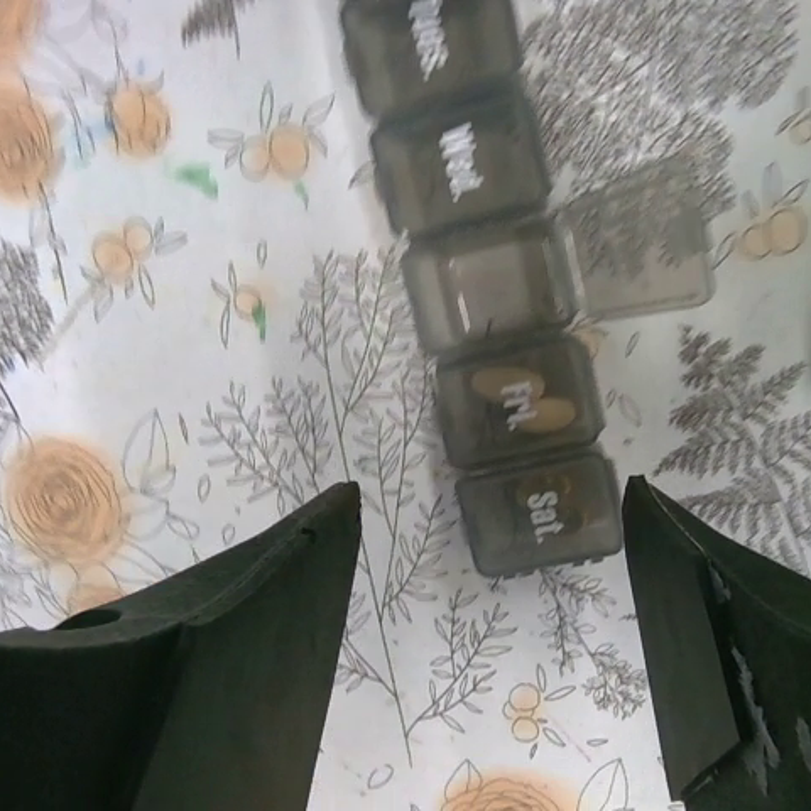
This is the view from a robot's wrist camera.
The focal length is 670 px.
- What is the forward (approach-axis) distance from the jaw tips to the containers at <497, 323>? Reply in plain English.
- In the gripper's forward direction, the gap from the tips to the containers at <497, 323> measures 3.6 cm.
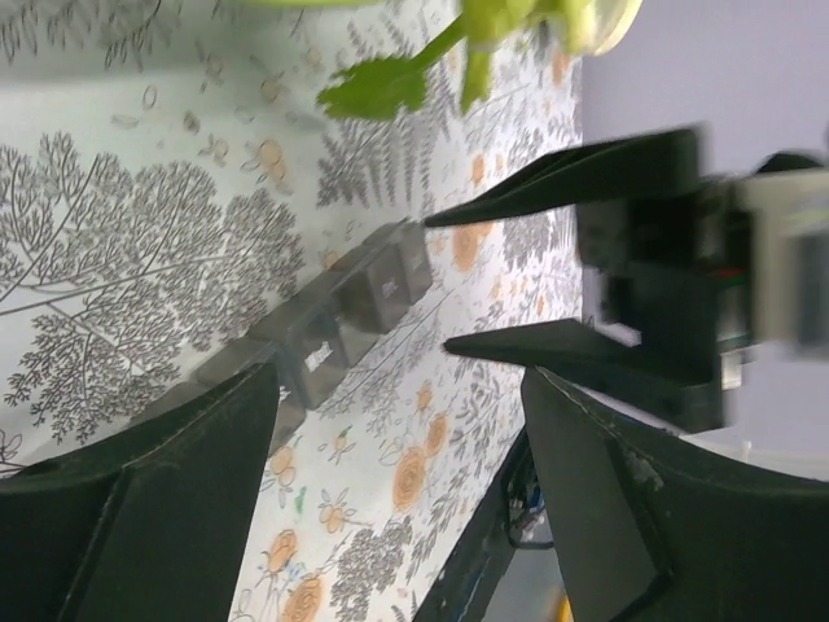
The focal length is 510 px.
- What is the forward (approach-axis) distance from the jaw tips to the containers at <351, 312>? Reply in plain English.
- In the gripper's forward direction, the gap from the tips to the containers at <351, 312> measures 6.2 cm.
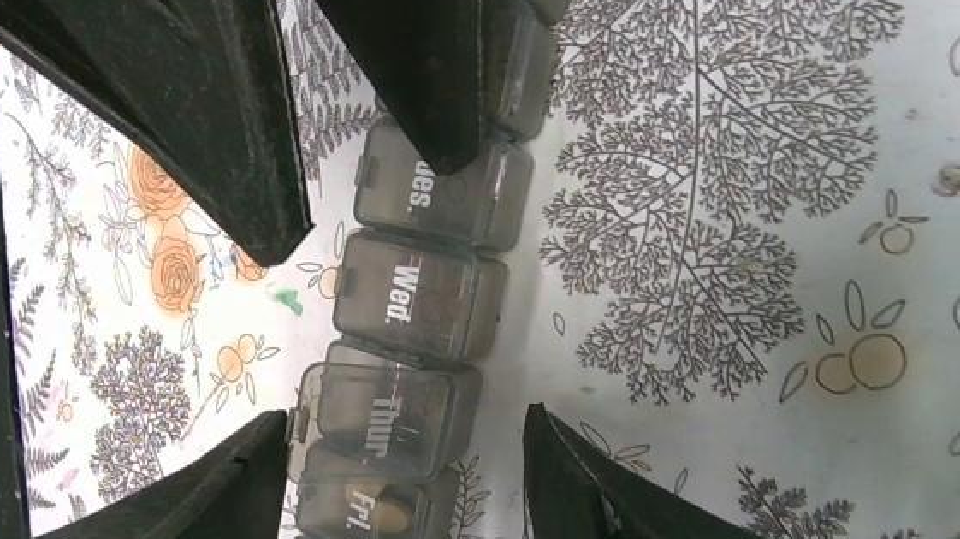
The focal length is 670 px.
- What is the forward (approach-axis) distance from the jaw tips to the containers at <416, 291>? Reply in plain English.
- In the gripper's forward direction, the gap from the tips to the containers at <416, 291> measures 3.2 cm.
